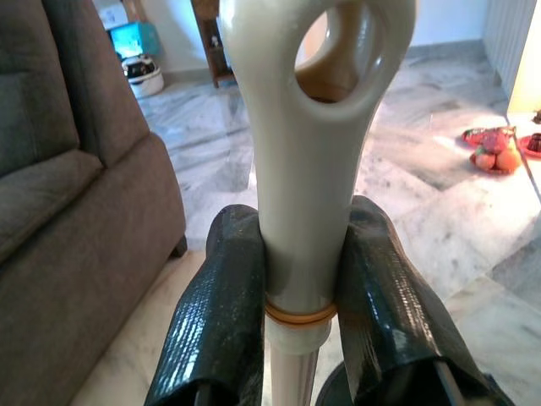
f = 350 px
- Could you estimate how far pixel x=410, y=219 is from the camera? Round it.
- 46 inches.
- Which object has the greater depth, pixel x=427, y=190 or pixel x=110, y=284?
- Pixel x=427, y=190.
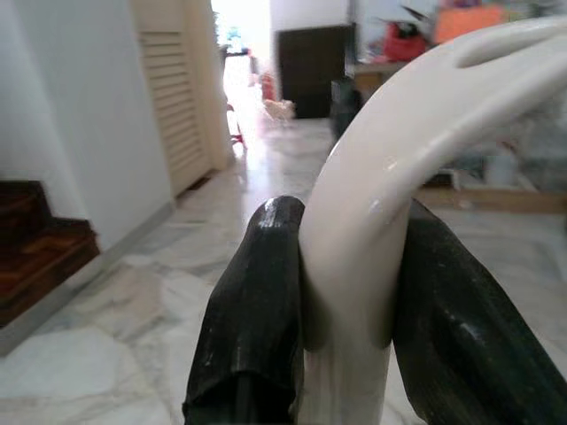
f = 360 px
- Could you estimate how far pixel x=140, y=382 is from the camera? Round it.
- 39 inches.
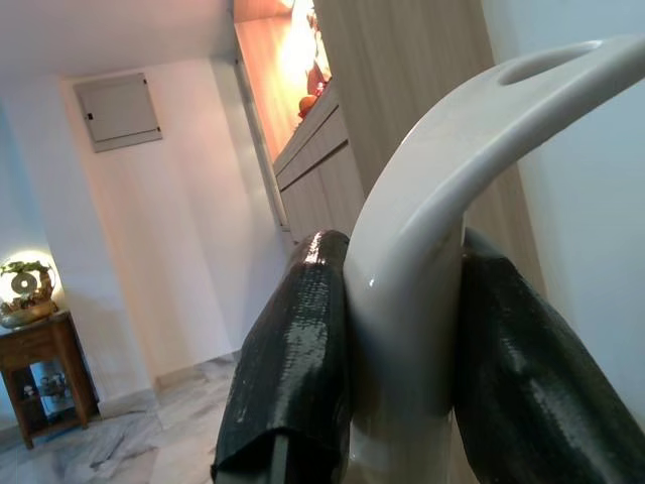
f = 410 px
- Could you estimate how far pixel x=350, y=326 is from the camera? Round it.
- 3 inches.
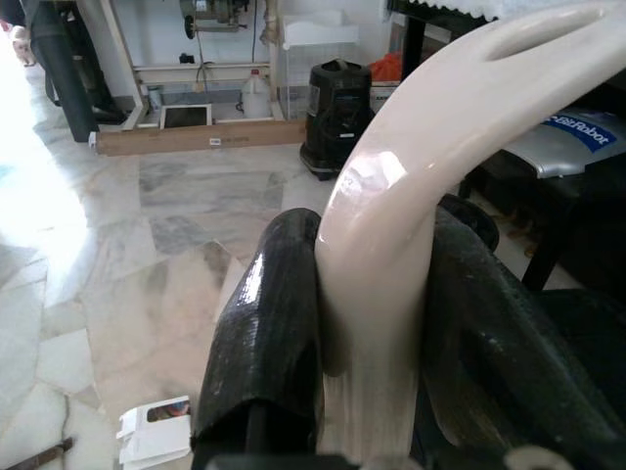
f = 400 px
- Could you estimate how far pixel x=120, y=271 is from the camera? Round it.
- 46 inches.
